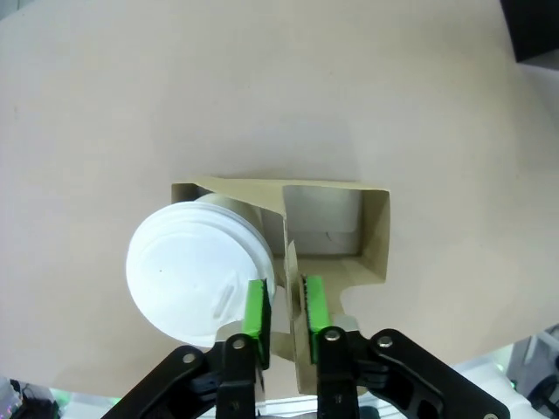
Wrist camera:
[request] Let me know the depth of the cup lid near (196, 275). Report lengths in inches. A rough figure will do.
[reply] 7 inches
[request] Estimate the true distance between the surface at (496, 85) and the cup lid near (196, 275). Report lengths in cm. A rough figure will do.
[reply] 42 centimetres
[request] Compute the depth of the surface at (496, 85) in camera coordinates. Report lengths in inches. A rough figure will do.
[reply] 13 inches
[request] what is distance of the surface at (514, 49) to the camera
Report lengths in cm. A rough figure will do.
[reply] 31 centimetres
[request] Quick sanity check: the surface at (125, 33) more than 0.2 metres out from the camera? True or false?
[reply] true
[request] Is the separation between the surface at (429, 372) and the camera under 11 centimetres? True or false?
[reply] true
